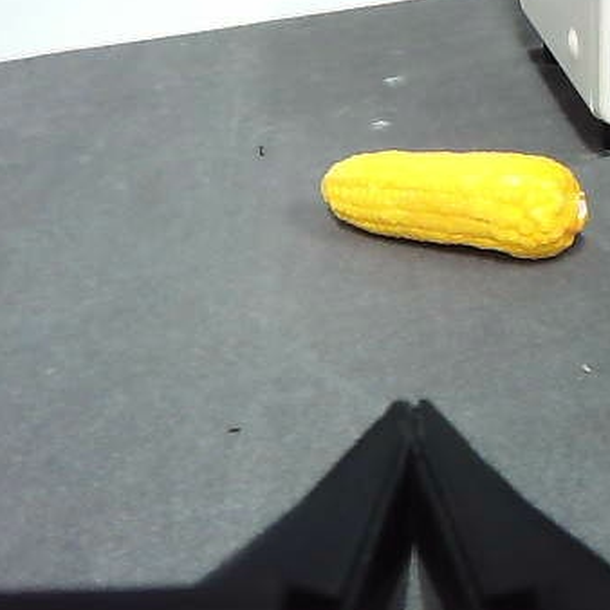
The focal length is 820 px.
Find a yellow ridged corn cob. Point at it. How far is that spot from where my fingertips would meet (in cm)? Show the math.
Where the fingertips would meet: pixel (416, 459), depth ~ 12.3 cm
Yellow ridged corn cob: pixel (518, 206), depth ~ 34.6 cm
Forward = object depth - fingertip depth = 34.6 - 12.3 = 22.3 cm
Right of the fingertips ~ 4.5 cm
Down from the fingertips ~ -5.3 cm
Distance = sqrt(forward**2 + right**2 + down**2) = sqrt(22.3**2 + 4.5**2 + (-5.3)**2) = 23.4 cm
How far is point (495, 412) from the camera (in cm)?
29.1
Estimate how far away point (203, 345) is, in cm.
34.4
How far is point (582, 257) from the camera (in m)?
0.363
